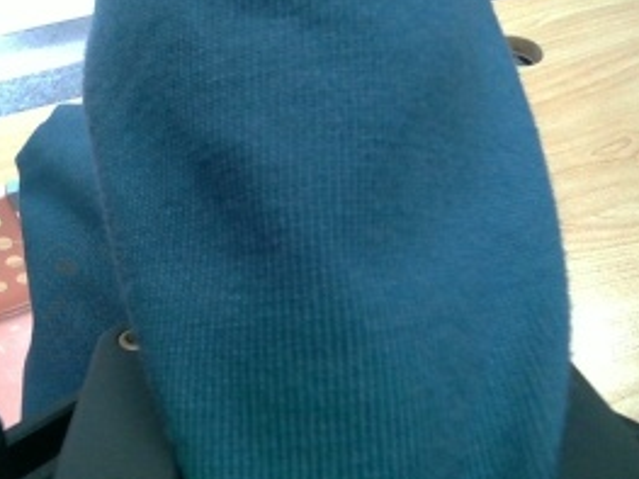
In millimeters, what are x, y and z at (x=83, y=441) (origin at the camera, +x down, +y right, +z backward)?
(25, -29, -61)

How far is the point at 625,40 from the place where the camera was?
0.505m

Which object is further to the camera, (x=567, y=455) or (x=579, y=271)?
(x=579, y=271)

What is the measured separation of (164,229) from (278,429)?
0.027m

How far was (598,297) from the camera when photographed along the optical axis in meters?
0.330

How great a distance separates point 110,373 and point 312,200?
4.0 cm

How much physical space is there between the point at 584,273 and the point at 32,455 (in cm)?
33.6

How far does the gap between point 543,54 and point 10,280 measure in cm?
46.4

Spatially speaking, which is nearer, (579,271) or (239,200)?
(239,200)

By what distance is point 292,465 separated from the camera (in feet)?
0.190

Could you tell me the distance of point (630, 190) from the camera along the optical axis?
0.387 meters

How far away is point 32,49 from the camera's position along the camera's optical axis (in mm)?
1538

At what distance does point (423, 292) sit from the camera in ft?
0.203

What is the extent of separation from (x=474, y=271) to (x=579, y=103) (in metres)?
0.437

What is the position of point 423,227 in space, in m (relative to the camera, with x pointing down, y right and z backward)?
(-0.001, 0.012, -0.064)

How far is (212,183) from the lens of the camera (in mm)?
62

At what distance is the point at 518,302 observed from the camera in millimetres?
67

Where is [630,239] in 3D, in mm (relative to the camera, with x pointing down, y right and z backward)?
(0, 194, -359)

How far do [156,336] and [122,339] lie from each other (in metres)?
0.021

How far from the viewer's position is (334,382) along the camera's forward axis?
0.057 metres

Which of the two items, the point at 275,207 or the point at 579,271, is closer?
the point at 275,207
